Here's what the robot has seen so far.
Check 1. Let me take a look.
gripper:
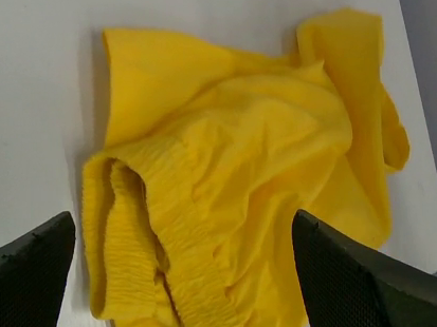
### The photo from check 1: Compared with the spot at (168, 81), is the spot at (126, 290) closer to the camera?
yes

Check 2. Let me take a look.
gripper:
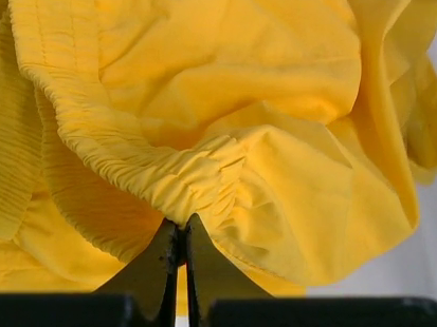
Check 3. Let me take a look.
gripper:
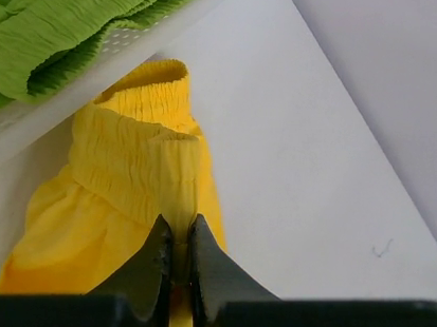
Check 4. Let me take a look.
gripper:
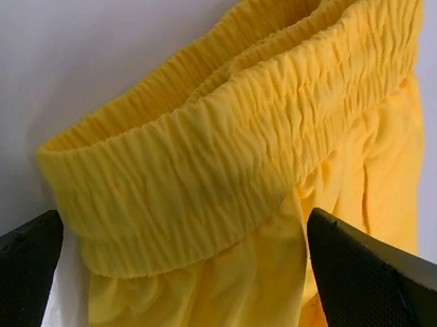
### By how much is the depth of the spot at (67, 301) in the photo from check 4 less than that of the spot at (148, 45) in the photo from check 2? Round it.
0.09 m

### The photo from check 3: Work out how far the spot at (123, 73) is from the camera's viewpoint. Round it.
0.28 m

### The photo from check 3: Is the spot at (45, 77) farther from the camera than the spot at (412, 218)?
no

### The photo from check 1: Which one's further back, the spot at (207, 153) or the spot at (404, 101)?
the spot at (404, 101)

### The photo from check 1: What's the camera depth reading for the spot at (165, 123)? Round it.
0.34 m

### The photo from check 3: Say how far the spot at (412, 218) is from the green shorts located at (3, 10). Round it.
0.76 m

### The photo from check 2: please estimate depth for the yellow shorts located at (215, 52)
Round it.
0.26 m

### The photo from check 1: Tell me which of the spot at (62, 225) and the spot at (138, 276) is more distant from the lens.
the spot at (138, 276)

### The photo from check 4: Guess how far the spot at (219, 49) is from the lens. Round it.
0.17 m

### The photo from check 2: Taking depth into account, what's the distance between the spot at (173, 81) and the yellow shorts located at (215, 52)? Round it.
0.04 m

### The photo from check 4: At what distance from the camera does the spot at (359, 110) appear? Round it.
0.17 m

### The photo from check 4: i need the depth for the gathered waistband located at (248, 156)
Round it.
0.13 m

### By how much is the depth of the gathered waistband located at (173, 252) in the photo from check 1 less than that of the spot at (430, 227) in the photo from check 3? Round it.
0.53 m

